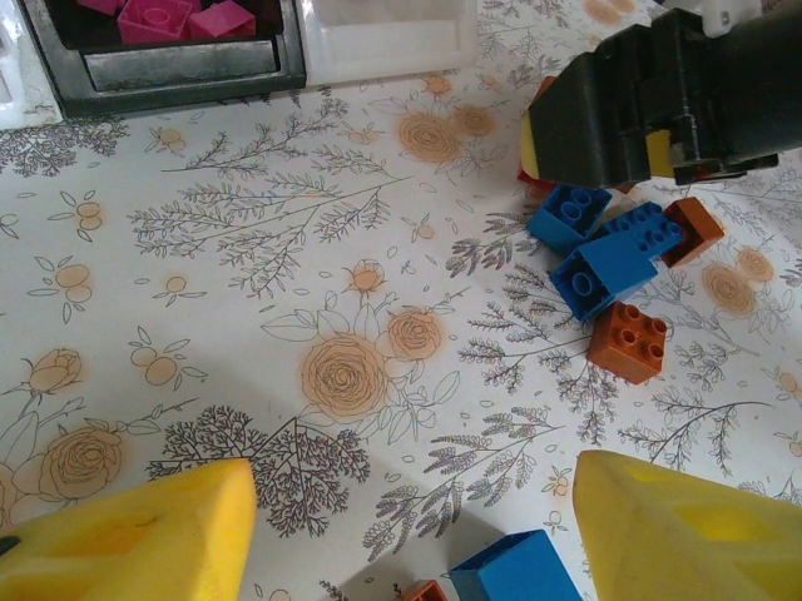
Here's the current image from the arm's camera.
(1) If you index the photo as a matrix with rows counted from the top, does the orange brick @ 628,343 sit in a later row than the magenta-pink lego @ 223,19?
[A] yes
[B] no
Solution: A
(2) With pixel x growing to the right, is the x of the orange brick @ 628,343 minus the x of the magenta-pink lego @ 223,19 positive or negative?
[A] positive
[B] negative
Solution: A
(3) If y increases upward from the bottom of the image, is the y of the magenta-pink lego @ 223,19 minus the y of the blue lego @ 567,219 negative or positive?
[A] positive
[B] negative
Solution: A
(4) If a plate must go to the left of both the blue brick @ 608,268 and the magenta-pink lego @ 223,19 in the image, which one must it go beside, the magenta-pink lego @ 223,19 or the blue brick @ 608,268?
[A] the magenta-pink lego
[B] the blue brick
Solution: A
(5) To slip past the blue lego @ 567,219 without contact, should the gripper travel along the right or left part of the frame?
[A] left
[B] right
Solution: A
